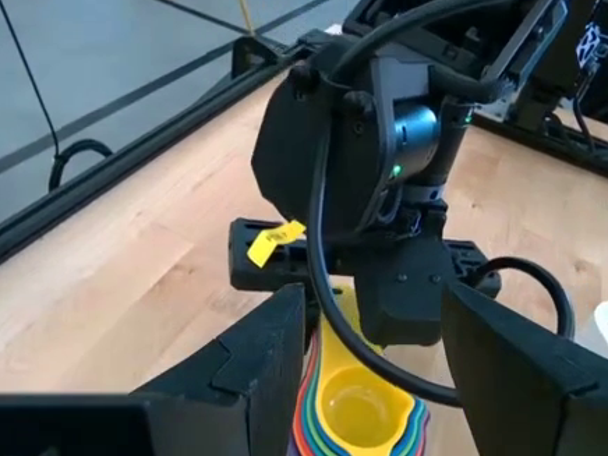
the point at [225, 261] depth value	41.2cm
the point at [497, 410] depth (from camera)	7.5cm
closest to lens, the point at [77, 407] or the point at [88, 20]	the point at [77, 407]
the point at [279, 3] camera distance	308.2cm
